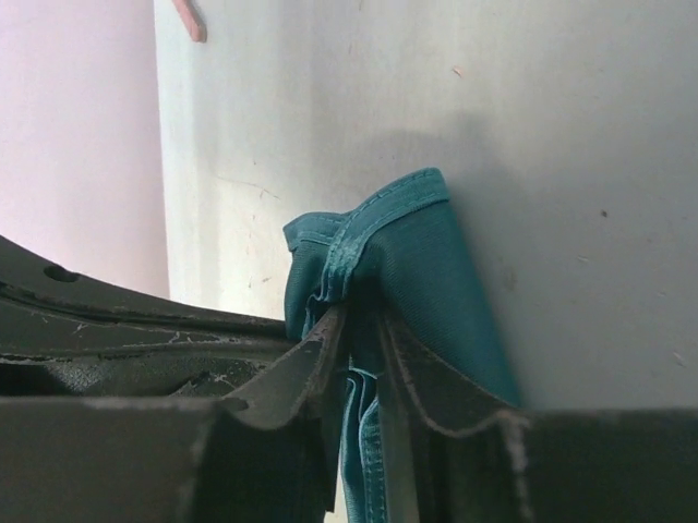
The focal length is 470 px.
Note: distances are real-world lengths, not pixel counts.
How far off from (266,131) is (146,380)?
151 mm

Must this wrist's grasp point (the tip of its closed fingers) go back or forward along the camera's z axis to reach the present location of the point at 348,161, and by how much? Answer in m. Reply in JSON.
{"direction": "forward", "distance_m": 0.023}

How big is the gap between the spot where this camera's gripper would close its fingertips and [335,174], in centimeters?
6.1

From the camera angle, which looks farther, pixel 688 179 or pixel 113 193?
pixel 113 193

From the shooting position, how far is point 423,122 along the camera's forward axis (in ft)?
0.44

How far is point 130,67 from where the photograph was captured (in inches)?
23.16

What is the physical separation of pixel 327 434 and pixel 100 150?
630 millimetres

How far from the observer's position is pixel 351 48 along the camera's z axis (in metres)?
0.16

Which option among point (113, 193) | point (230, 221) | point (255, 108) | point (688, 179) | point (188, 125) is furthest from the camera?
point (113, 193)

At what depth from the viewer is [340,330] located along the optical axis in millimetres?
124

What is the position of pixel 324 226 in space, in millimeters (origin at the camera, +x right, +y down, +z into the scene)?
(-7, -11, 142)

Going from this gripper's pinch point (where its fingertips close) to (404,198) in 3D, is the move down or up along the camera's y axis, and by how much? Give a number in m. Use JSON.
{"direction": "up", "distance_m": 0.033}

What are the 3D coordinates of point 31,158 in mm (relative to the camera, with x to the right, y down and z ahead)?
(-381, -124, 572)

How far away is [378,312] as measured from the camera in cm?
13.0

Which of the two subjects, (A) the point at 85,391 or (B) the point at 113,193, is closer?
(A) the point at 85,391

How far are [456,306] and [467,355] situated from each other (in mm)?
12

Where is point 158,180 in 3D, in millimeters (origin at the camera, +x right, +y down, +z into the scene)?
(-258, -110, 646)

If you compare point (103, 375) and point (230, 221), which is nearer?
point (103, 375)

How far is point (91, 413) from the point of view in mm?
34

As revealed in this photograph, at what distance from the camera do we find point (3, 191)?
569mm

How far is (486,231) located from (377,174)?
0.173ft

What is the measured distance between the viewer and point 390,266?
0.12 m

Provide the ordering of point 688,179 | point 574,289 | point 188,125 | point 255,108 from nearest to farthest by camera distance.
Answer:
point 688,179, point 574,289, point 255,108, point 188,125

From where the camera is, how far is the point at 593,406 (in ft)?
0.31

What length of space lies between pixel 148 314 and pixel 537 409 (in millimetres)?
108

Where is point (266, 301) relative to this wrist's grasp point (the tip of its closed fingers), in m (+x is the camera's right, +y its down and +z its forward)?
(-0.051, 0.006, 0.124)

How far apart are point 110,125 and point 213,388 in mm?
566
